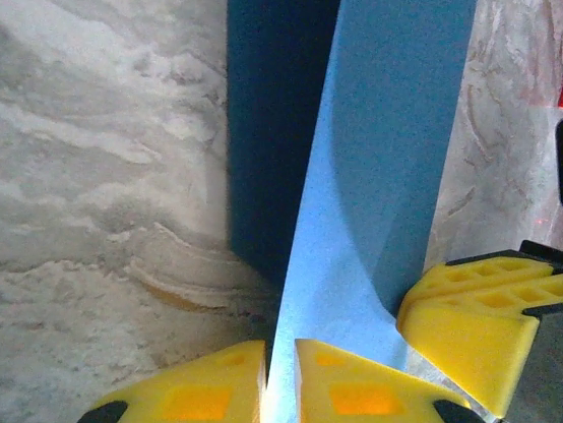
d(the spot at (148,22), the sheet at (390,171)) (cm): 8.2
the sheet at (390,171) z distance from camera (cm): 12.2
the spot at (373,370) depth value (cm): 7.4
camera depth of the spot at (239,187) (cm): 8.5
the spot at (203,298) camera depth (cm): 8.6
